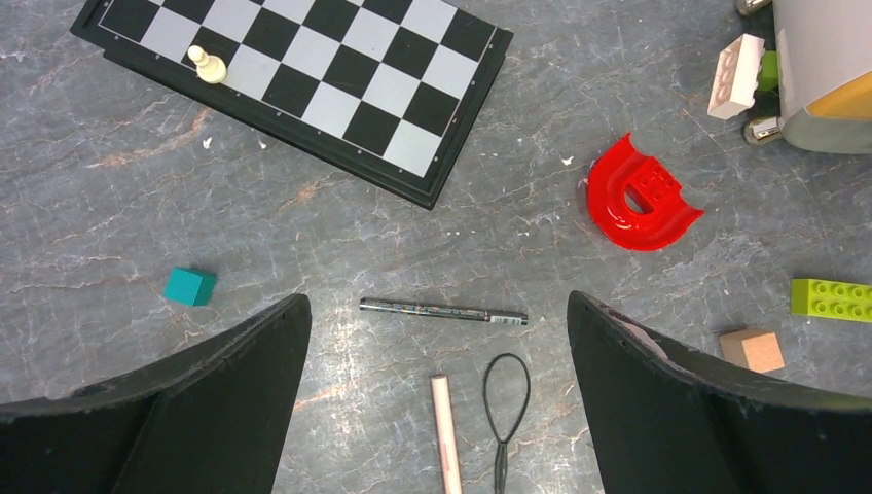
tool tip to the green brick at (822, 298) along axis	12.3 centimetres
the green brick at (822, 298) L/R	Right
